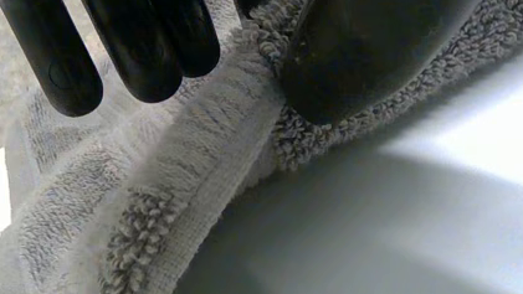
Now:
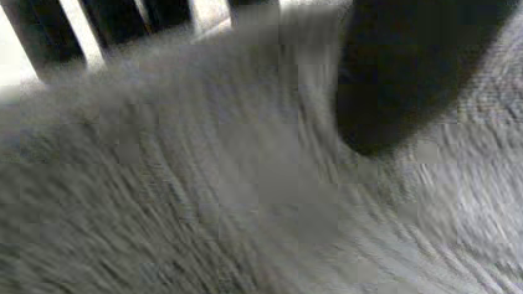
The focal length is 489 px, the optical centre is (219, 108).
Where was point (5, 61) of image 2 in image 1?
out of view
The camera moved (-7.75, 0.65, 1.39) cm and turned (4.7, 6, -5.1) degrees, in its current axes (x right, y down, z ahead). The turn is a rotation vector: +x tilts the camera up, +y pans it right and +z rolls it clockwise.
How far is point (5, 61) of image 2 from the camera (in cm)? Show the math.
In image 1: out of view, so can't triangulate
Depth ≈ 46.5 cm
